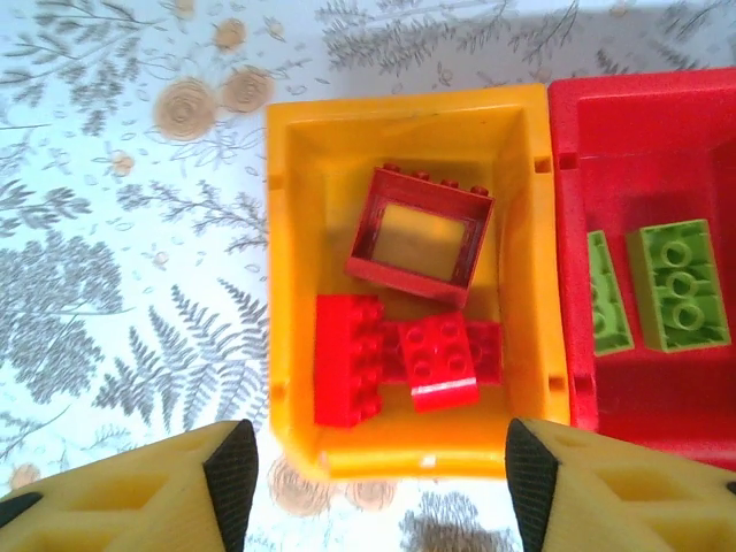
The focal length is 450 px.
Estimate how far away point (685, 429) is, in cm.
21.3
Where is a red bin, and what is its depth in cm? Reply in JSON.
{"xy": [645, 138], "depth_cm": 22.6}
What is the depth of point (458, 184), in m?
0.256
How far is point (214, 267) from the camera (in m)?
0.273
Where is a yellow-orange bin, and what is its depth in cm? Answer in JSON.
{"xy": [292, 253], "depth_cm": 19.2}
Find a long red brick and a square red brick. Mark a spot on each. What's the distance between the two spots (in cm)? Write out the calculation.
Long red brick: pixel (351, 359), depth ≈ 21.3 cm
Square red brick: pixel (441, 363), depth ≈ 21.2 cm
Gap in the image plane ≈ 4.2 cm
Depth gap = 21.3 - 21.2 = 0.1 cm
Total distance = sqrt(gap in the image plane^2 + depth gap^2) = sqrt(4.2^2 + 0.1^2) = 4.2 cm
